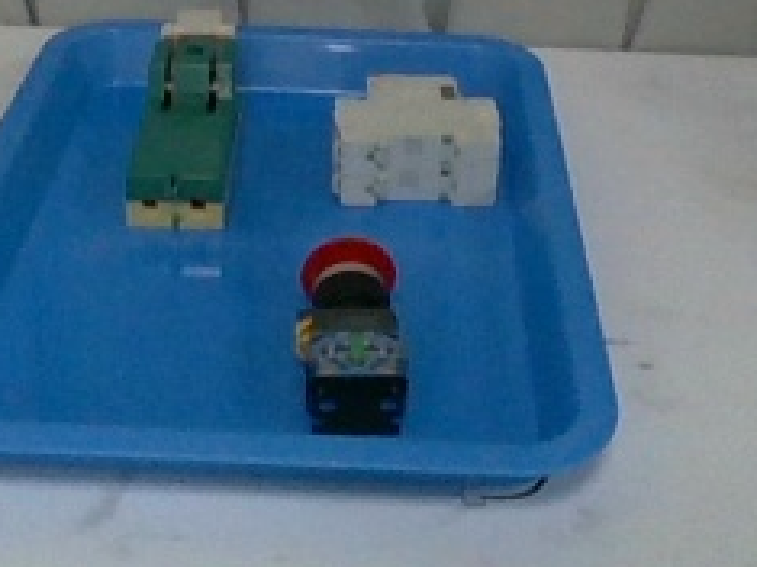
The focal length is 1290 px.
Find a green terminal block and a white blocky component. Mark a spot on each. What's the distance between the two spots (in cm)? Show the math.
Green terminal block: pixel (175, 188), depth: about 57.1 cm
White blocky component: pixel (413, 140), depth: about 59.1 cm
Difference across the image: about 10.9 cm
Depth difference = 59.1 - 57.1 = 2.0 cm
Total distance = sqrt(difference across the image^2 + depth difference^2) = sqrt(10.9^2 + 2.0^2) = 11.1 cm
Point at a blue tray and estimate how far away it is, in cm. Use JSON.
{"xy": [75, 339], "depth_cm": 51.5}
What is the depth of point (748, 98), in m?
0.713
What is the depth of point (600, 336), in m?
0.481
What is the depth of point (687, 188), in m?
0.631
